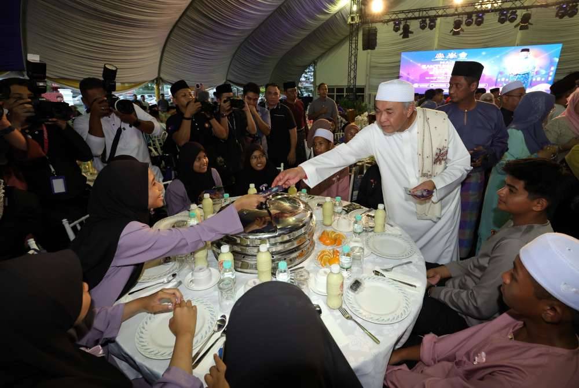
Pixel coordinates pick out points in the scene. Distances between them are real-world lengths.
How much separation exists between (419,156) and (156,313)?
2.21m

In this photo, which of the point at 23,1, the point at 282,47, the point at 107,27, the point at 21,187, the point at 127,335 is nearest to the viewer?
the point at 127,335

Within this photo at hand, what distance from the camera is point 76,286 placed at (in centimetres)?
96

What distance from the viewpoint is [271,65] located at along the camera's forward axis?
1627cm

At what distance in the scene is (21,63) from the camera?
6.32 metres

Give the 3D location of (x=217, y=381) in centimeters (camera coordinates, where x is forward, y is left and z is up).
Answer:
(97, 24, -62)

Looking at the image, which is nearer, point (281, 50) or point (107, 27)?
point (107, 27)

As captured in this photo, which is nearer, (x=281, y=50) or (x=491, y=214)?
(x=491, y=214)

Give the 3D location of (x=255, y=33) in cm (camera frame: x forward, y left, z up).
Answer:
(1316, 152, 719)

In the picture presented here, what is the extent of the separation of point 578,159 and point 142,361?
4.22 metres

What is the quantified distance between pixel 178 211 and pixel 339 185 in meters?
1.86

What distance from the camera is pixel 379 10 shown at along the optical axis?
13703mm

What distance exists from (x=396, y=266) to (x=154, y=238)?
139cm

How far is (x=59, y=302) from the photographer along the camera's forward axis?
89 centimetres

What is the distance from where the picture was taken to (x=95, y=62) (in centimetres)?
795

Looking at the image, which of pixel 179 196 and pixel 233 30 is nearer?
pixel 179 196

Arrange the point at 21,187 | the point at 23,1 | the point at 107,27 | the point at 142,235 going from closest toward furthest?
1. the point at 142,235
2. the point at 21,187
3. the point at 23,1
4. the point at 107,27

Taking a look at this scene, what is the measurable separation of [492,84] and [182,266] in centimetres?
1636

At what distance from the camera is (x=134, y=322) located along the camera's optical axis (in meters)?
1.39

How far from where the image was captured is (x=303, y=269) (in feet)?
5.50

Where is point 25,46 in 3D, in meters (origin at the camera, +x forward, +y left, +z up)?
(6.48, 5.84, 3.27)

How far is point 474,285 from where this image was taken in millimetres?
1815

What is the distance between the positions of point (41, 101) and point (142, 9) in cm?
647
